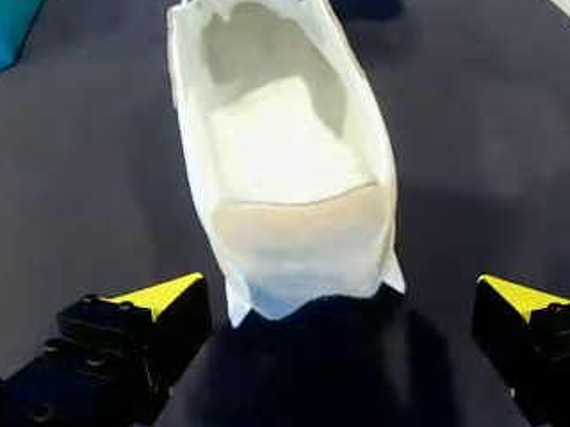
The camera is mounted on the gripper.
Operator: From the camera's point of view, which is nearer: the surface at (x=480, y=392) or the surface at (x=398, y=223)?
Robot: surface at (x=480, y=392)
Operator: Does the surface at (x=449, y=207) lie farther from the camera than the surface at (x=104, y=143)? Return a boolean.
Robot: false
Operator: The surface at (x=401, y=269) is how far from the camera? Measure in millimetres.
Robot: 205
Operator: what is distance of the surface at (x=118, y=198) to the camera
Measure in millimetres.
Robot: 241
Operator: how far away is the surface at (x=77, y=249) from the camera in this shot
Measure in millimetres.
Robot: 226
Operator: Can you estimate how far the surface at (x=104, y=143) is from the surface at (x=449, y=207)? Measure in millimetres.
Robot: 250
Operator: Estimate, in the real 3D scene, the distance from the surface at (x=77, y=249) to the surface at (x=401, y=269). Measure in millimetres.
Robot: 205
